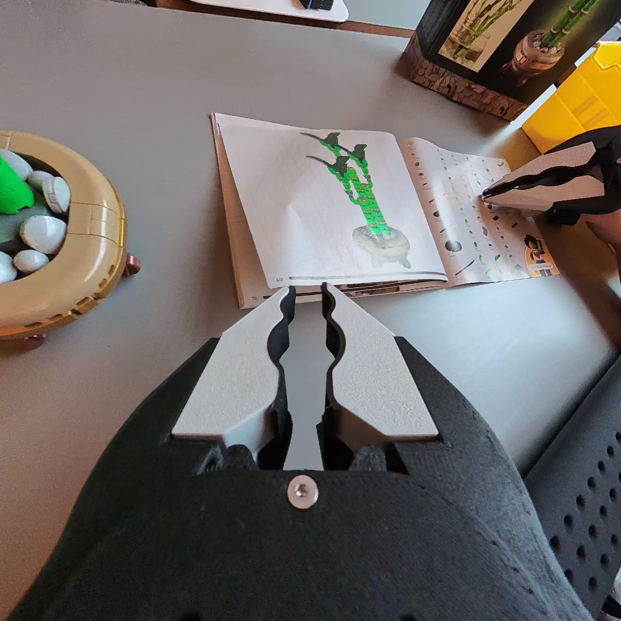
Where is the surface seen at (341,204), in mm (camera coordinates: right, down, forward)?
(28, -96, 236)

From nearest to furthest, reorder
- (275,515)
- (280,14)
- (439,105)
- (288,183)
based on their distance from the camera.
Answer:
(275,515) < (288,183) < (280,14) < (439,105)

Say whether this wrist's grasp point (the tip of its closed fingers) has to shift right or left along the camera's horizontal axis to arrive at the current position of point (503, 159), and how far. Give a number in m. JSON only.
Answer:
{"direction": "right", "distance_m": 0.270}

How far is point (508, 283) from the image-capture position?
0.288 m

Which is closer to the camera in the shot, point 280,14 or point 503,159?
point 280,14

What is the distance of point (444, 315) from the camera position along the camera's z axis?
24.3 centimetres

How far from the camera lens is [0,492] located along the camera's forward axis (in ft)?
0.397

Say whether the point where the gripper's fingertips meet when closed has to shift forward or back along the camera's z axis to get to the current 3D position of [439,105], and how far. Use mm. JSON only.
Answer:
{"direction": "forward", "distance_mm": 199}

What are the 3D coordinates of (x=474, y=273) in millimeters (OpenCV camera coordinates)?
(172, -39, 272)

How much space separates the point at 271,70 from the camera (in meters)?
0.264

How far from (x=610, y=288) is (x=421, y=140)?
329 millimetres

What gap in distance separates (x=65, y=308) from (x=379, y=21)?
52.0 centimetres

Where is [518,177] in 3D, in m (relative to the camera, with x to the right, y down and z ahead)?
(0.236, -0.151, 0.296)

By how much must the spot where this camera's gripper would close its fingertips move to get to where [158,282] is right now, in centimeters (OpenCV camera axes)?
(-9.9, -0.4, 1.8)

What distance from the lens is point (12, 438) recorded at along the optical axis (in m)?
0.127

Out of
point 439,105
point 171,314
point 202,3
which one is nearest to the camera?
point 171,314

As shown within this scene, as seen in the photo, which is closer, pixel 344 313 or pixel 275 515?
pixel 275 515

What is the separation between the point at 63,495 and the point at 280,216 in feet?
0.691

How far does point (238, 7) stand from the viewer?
0.270 meters

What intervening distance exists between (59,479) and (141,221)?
0.502 ft

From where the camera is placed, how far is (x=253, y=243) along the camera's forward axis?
0.201 m

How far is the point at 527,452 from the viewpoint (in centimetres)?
22.6

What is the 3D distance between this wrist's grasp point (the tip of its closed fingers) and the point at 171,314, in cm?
9.2

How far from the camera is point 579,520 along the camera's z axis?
0.195m

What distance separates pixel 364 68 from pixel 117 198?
0.344 meters

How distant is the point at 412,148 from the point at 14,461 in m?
0.402

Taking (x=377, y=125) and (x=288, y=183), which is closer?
(x=288, y=183)
